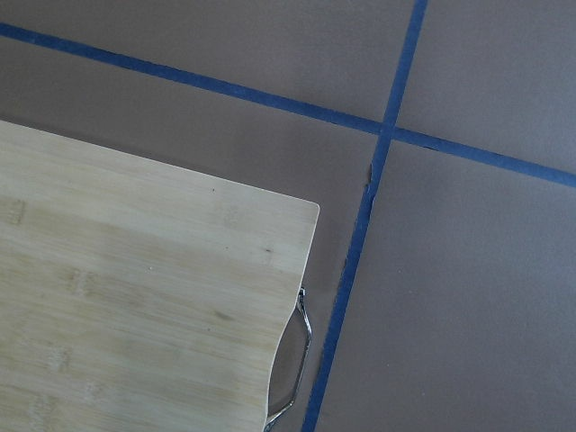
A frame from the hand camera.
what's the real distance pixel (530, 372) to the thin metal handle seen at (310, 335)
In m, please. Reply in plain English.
distance from pixel (530, 372) to the thin metal handle seen at (310, 335) is roughly 0.175 m
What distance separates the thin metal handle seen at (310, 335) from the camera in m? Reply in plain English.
The camera sees the thin metal handle seen at (310, 335) at a depth of 0.321 m.
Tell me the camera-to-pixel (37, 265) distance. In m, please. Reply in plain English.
The distance from the camera to pixel (37, 265) is 0.311 m.
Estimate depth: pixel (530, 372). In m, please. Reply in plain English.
Seen from the camera, pixel (530, 372) lies at a depth of 0.325 m.
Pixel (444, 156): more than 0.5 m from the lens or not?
No
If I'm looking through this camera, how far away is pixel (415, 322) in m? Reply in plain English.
Measured from the camera, pixel (415, 322) is 0.325 m away.
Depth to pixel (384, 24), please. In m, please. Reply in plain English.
The estimated depth of pixel (384, 24) from the camera is 0.334 m.
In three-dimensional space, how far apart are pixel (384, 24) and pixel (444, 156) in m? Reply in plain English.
In the real scene, pixel (384, 24) and pixel (444, 156) are separated by 0.116 m, point to point.
